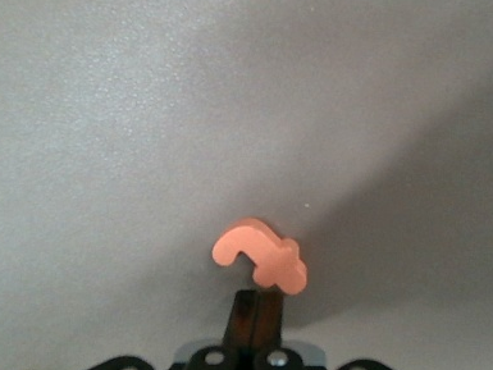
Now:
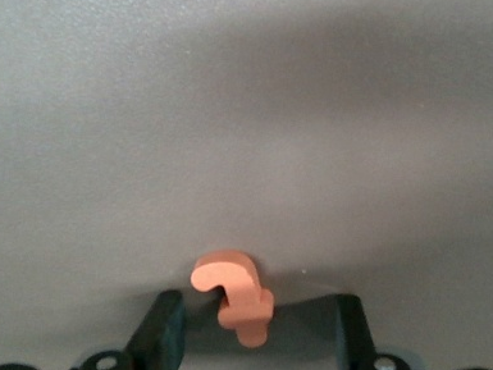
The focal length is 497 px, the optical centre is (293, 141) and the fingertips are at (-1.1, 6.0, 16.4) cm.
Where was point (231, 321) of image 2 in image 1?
[265, 277]
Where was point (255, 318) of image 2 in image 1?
[288, 266]
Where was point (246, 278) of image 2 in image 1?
[261, 237]
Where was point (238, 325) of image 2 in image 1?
[275, 278]
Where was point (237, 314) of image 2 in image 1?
[267, 268]
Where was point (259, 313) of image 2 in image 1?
[289, 260]
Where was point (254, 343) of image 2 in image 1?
[297, 289]
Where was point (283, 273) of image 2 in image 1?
[295, 218]
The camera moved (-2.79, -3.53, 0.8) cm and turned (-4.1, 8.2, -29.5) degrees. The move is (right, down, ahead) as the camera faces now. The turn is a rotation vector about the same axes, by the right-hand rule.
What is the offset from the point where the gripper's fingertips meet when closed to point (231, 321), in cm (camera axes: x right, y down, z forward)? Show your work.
Same point in image 1: (265, 277)
Lens distortion: small
Without the rotation = (265, 277) rotated by (4.1, -8.2, 29.5) degrees = (141, 194)
Parallax in y = 194 - 321 = -127 px
Pixels from centre = 194 - 141 = 53 px
Depth = (focal length × move down - pixels from centre × move ahead) / parallax = (497 × (-3.53) - 53 × 0.8) / (-127) = (-1754.41 - 42.4) / (-127) = -1796.81 / (-127) = 14.1 cm
Right of the camera = (x - centre x) × depth / focal length = (231 - 293) × 14.1 / 497 = -1.8 cm
Down from the camera = (y - centre y) × depth / focal length = (321 - 141) × 14.1 / 497 = 5.1 cm
From the fingertips = (right, down, depth) - fingertips = (-1.8, 5.1, 14.1) - (-1.1, 6.0, 16.4) = (-0.7, -0.9, -2.3) cm
Between the fingers? maybe
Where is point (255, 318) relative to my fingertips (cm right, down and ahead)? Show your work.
Same point in image 1: (288, 266)
Lens distortion: small
Without the rotation = (288, 266) rotated by (4.1, -8.2, 29.5) degrees = (167, 196)
Parallax in y = 196 - 318 = -122 px
Pixels from centre = 196 - 141 = 55 px
Depth = (focal length × move down - pixels from centre × move ahead) / parallax = (497 × (-3.53) - 55 × 0.8) / (-122) = (-1754.41 - 44) / (-122) = -1798.41 / (-122) = 14.7 cm
Right of the camera = (x - centre x) × depth / focal length = (255 - 293) × 14.7 / 497 = -1.1 cm
Down from the camera = (y - centre y) × depth / focal length = (318 - 141) × 14.7 / 497 = 5.2 cm
From the fingertips = (right, down, depth) - fingertips = (-1.1, 5.2, 14.7) - (-1.1, 6.0, 16.4) = (0.0, -0.8, -1.7) cm
Between the fingers? yes
